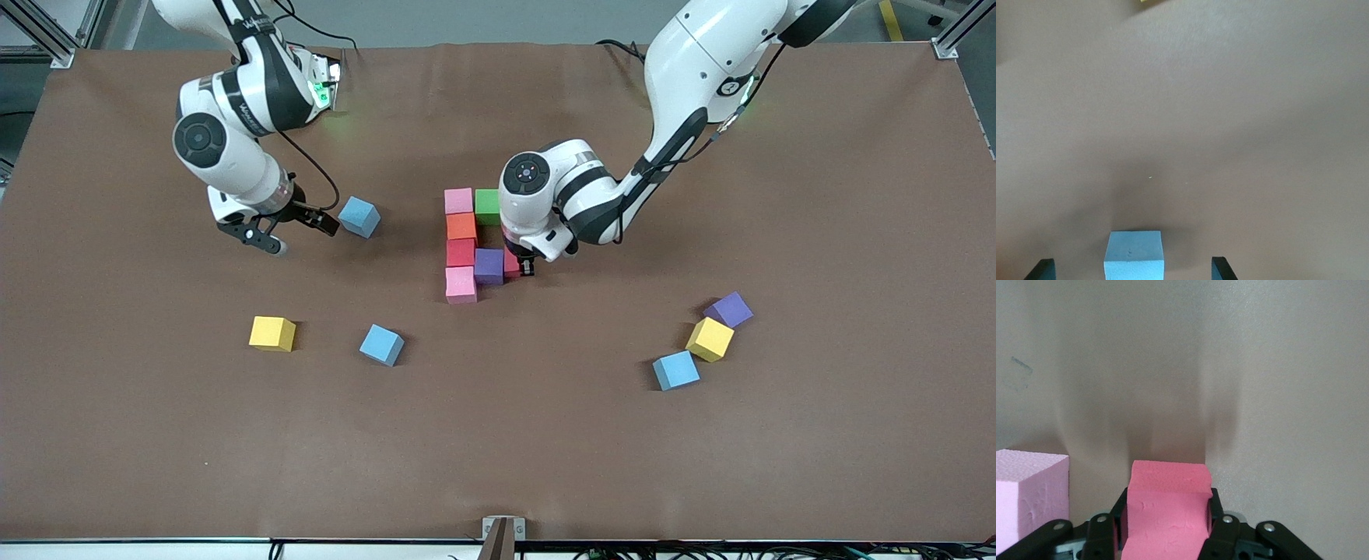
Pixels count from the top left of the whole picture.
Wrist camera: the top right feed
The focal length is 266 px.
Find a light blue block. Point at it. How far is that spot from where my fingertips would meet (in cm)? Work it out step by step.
Where the fingertips would meet: at (1133, 262), depth: about 16.4 cm
Light blue block: at (1134, 278), depth: about 26.5 cm
Ahead = object depth - fingertip depth = 26.5 - 16.4 = 10.1 cm
Right of the fingertips: about -0.6 cm
Down from the fingertips: about 5.3 cm
Total distance = sqrt(ahead^2 + right^2 + down^2) = sqrt(10.1^2 + (-0.6)^2 + 5.3^2) = 11.4 cm
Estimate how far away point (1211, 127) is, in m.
0.287
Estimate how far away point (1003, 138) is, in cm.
28.4
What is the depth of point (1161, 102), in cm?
27.9
